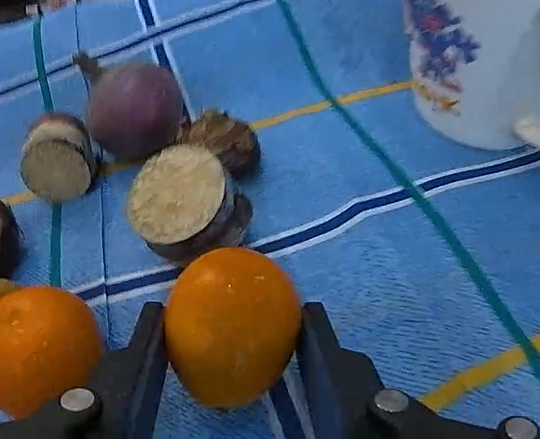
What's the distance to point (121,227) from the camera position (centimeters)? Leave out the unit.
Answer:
19.0
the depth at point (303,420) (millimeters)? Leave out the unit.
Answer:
123
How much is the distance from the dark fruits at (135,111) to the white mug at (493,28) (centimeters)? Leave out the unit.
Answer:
16.0
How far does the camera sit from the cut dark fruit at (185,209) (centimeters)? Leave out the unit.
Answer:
14.2
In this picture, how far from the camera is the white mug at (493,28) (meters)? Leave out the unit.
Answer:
0.145
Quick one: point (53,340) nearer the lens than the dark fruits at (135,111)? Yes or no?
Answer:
yes
